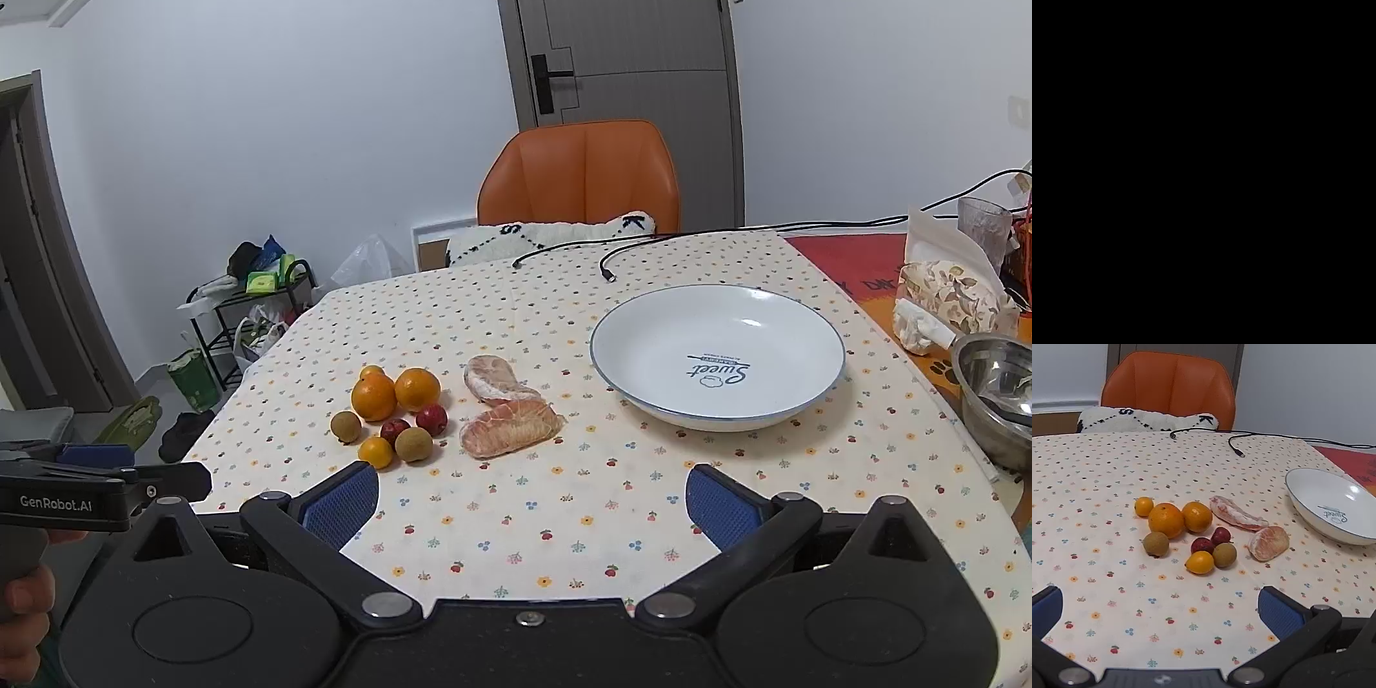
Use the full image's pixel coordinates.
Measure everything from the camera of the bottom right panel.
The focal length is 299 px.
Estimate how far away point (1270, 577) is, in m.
0.313
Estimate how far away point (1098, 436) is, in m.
0.600
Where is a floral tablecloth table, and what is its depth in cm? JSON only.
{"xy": [1085, 491], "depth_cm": 41.3}
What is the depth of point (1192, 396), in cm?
100.9
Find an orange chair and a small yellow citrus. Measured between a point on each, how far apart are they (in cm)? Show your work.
Orange chair: at (1169, 387), depth ≈ 102.2 cm
Small yellow citrus: at (1199, 562), depth ≈ 30.0 cm
Gap across the image ≈ 52.6 cm
Depth gap = 102.2 - 30.0 = 72.2 cm
Total distance = √(gap across the image² + depth gap²) = √(52.6² + 72.2²) = 89.3 cm
